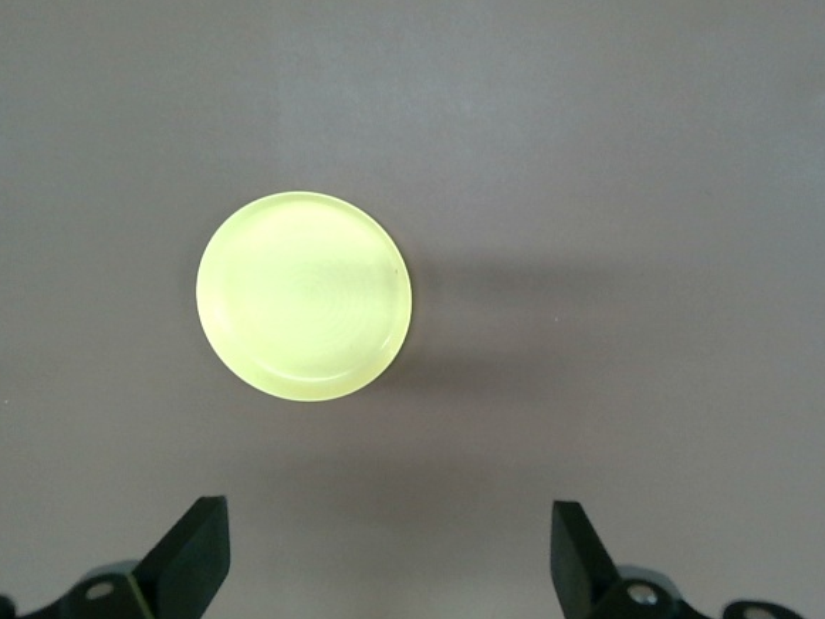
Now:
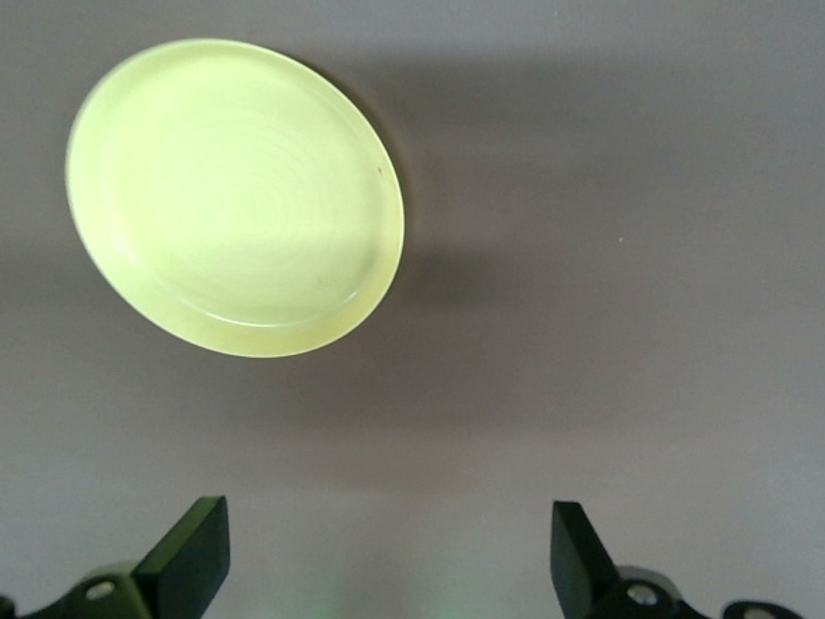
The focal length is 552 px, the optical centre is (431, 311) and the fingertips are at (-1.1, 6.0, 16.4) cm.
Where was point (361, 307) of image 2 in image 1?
[376, 367]
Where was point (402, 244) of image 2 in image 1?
[409, 322]
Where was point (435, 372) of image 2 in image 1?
[426, 422]
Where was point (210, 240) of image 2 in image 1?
[277, 315]
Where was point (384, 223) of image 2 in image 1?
[397, 306]
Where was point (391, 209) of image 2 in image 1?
[402, 297]
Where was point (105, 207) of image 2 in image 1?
[215, 289]
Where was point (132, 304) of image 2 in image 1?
[219, 354]
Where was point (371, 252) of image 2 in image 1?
[387, 326]
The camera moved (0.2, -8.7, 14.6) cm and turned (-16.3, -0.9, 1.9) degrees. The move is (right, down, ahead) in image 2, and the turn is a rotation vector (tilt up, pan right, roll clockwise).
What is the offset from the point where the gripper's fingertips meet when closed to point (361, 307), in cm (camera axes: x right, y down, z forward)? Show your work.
Same point in image 1: (376, 367)
Lens distortion: small
Corrected for the turn = (376, 367) rotated by (16.3, 0.9, -1.9) degrees = (383, 210)
Disparity in y = 210 - 307 = -97 px
Pixels from centre = 210 - 311 = -101 px
Depth = (focal length * move down - pixels from centre * move ahead) / disparity = (552 * (-8.7) - (-101) * 14.6) / (-97) = (-4802.4 - (-1474.6)) / (-97) = -3327.8 / (-97) = 34.3 cm
Right of the camera = (x - centre x) * depth / focal length = (361 - 431) * 34.3 / 552 = -4.3 cm
Down from the camera = (y - centre y) * depth / focal length = (307 - 311) * 34.3 / 552 = -0.2 cm
Offset = (right, down, depth) - fingertips = (-4.3, -0.2, 34.3) - (-1.1, 6.0, 16.4) = (-3.2, -6.2, 17.9) cm
Between the fingers? no
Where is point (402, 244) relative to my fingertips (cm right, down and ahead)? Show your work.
Same point in image 1: (409, 322)
Lens distortion: small
Corrected for the turn = (409, 322) rotated by (16.3, 0.9, -1.9) degrees = (415, 162)
Disparity in y = 162 - 244 = -82 px
Pixels from centre = 162 - 311 = -149 px
Depth = (focal length * move down - pixels from centre * move ahead) / disparity = (552 * (-8.7) - (-149) * 14.6) / (-82) = (-4802.4 - (-2175.4)) / (-82) = -2627 / (-82) = 32.0 cm
Right of the camera = (x - centre x) * depth / focal length = (402 - 431) * 32.0 / 552 = -1.7 cm
Down from the camera = (y - centre y) * depth / focal length = (244 - 311) * 32.0 / 552 = -3.9 cm
Offset = (right, down, depth) - fingertips = (-1.7, -3.9, 32.0) - (-1.1, 6.0, 16.4) = (-0.6, -9.9, 15.6) cm
Between the fingers? no
